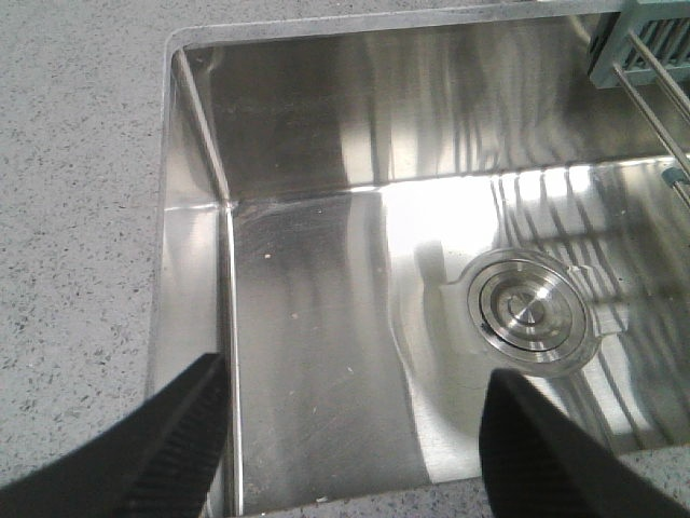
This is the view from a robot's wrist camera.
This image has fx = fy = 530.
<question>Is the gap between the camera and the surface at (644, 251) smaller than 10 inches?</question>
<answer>No</answer>
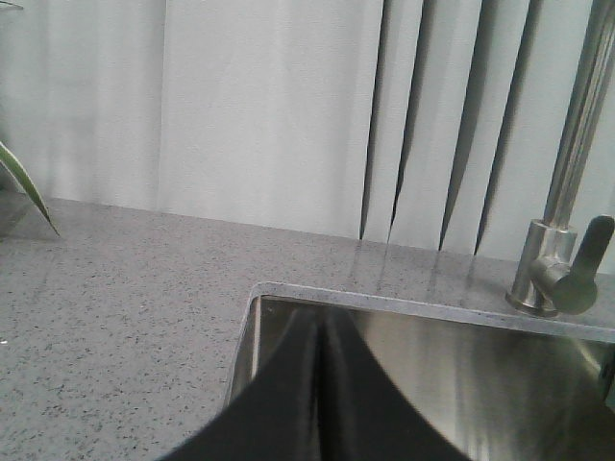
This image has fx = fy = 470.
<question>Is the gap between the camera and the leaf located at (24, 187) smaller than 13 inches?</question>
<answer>No</answer>
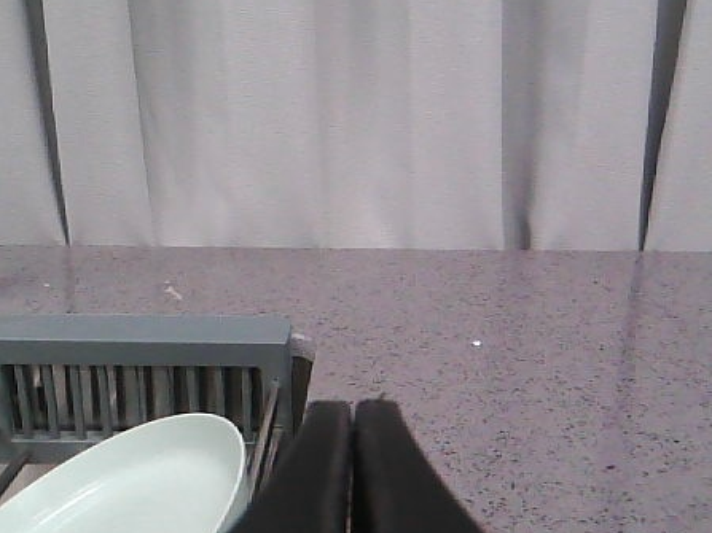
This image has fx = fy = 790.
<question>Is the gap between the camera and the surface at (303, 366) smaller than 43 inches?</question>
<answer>Yes</answer>
